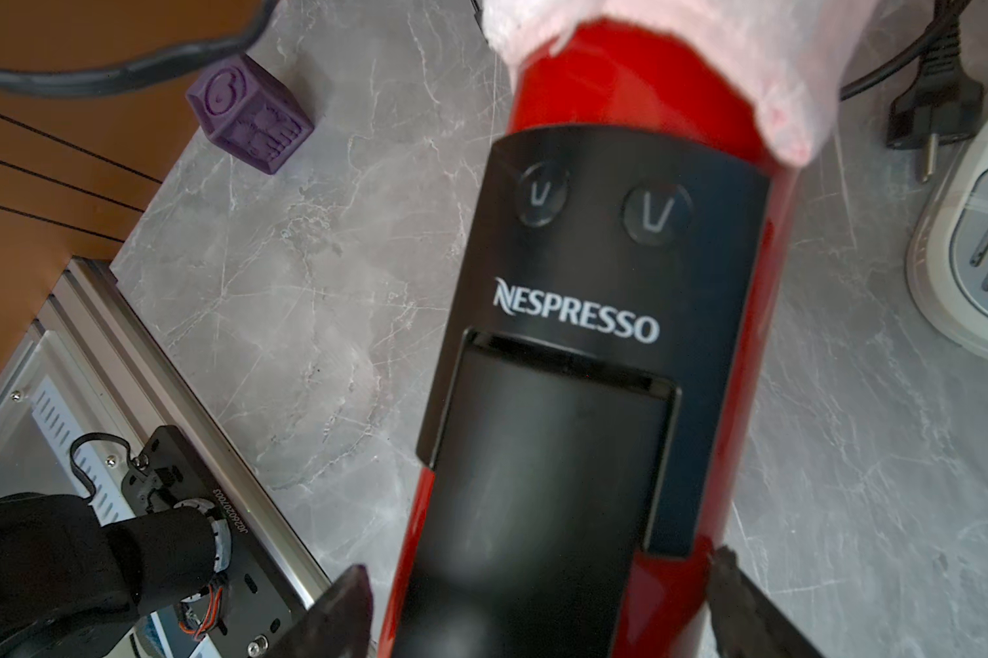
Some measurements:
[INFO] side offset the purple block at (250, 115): Left 22.4cm
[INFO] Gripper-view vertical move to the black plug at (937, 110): Up
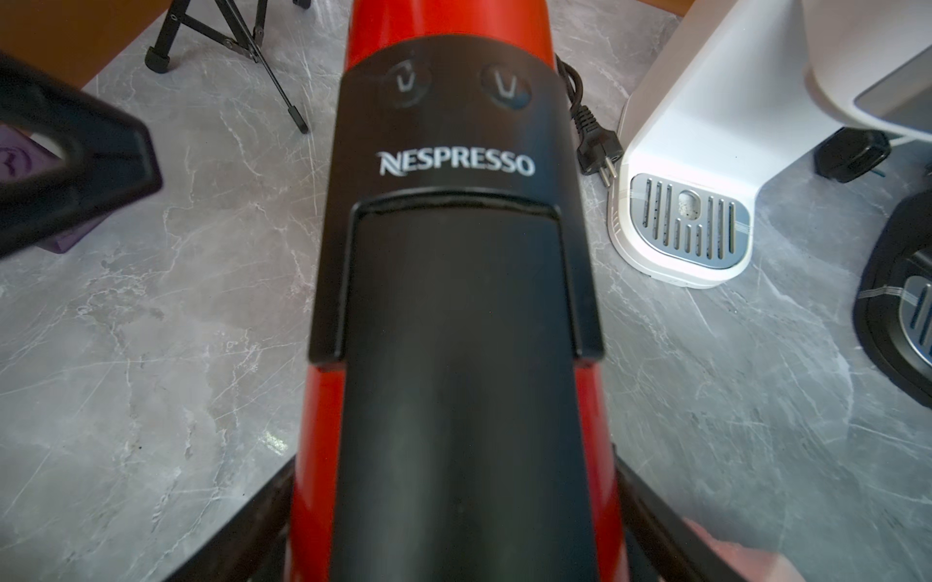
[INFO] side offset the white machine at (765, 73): Right 20.2cm
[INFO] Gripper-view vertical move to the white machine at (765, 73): Up
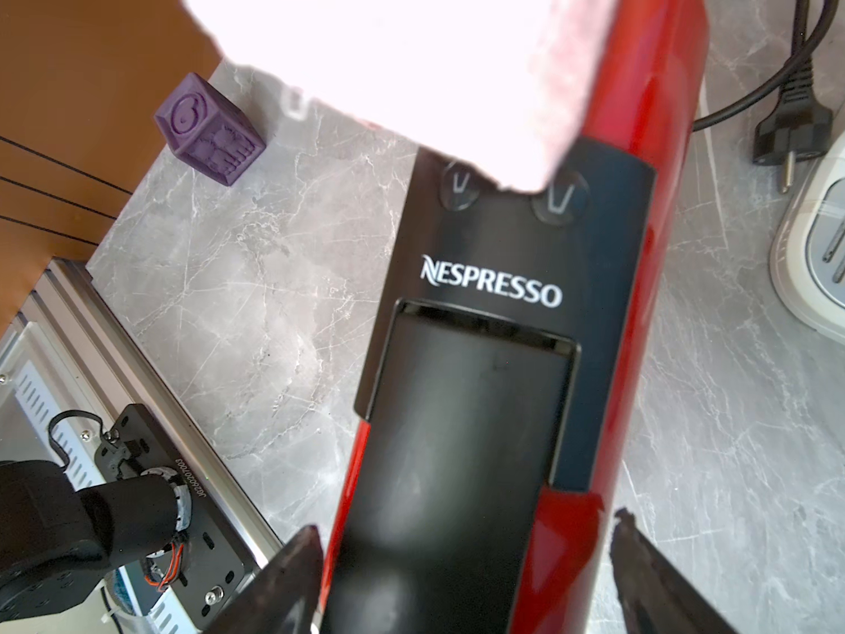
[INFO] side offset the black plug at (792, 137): Right 19.4cm
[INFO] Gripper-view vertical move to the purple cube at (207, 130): Up
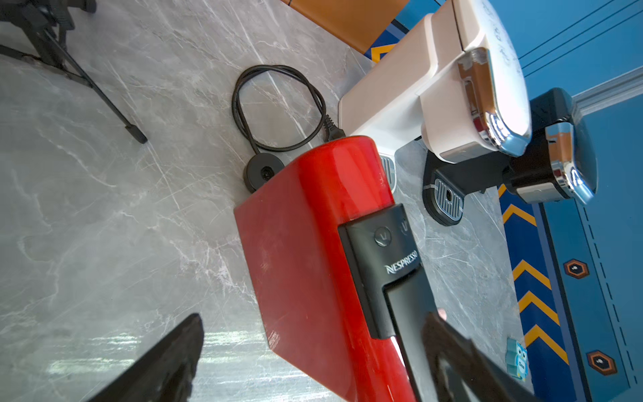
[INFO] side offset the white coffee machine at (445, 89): Right 15.7cm
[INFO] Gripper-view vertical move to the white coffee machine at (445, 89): Up
